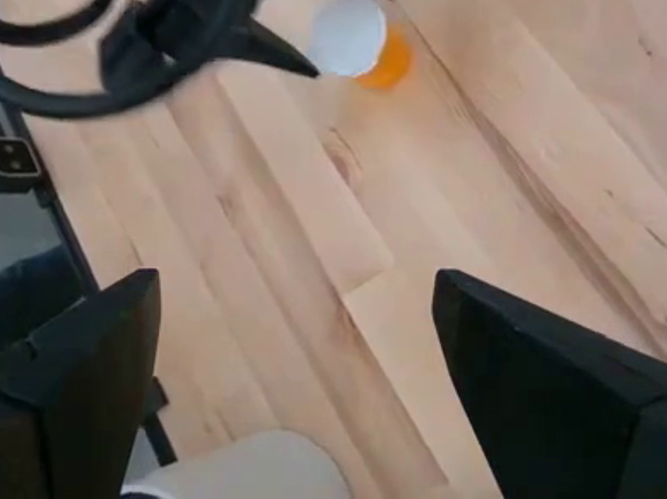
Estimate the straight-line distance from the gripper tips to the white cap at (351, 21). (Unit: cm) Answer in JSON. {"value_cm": 22.1}
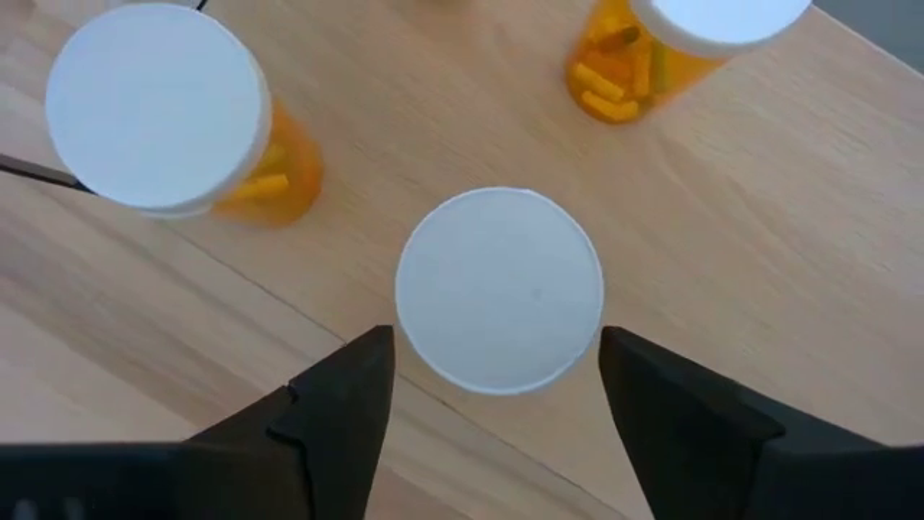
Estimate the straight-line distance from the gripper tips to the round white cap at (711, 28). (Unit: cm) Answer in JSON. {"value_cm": 8.7}
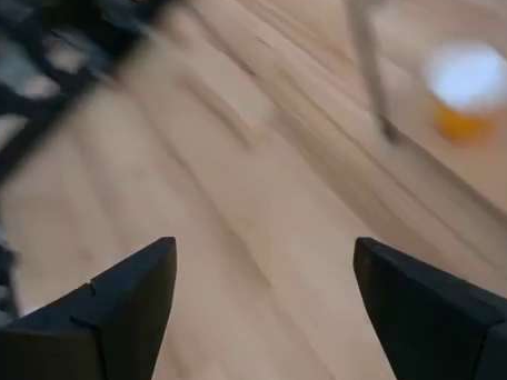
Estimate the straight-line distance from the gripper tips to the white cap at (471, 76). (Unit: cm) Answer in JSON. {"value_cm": 21.4}
